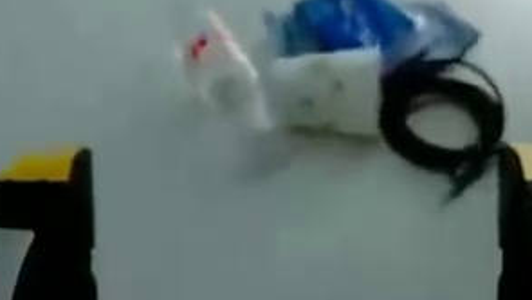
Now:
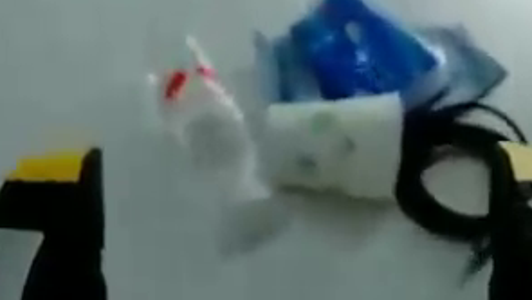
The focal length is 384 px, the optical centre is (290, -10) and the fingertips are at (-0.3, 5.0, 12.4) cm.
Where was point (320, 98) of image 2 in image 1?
[316, 51]
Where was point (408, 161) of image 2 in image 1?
[390, 102]
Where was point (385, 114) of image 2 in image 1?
[367, 61]
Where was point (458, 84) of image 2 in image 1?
[439, 45]
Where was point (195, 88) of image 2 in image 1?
[215, 48]
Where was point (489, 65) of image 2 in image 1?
[468, 31]
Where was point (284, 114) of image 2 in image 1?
[287, 65]
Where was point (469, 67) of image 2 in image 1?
[451, 34]
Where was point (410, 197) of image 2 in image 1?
[396, 137]
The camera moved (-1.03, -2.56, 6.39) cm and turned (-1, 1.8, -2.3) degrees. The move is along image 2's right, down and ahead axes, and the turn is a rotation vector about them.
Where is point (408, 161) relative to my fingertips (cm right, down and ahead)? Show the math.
In image 1: (390, 102)
Lens distortion: too large to triangulate
Depth ≈ 24.3 cm
Right of the camera ≈ 8.3 cm
Down from the camera ≈ 12.1 cm
From the fingertips = (right, down, depth) - fingertips = (8.3, 12.1, 24.3) - (-0.3, 5.0, 12.4) = (8.6, 7.1, 11.9) cm
Would the fingertips close on that exact spot? no
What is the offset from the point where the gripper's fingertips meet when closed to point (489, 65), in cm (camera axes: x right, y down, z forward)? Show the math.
In image 1: (468, 31)
Lens distortion: too large to triangulate
Depth ≈ 31.1 cm
Right of the camera ≈ 18.1 cm
Down from the camera ≈ 6.8 cm
From the fingertips = (right, down, depth) - fingertips = (18.1, 6.8, 31.1) - (-0.3, 5.0, 12.4) = (18.4, 1.8, 18.7) cm
Would the fingertips close on that exact spot? no
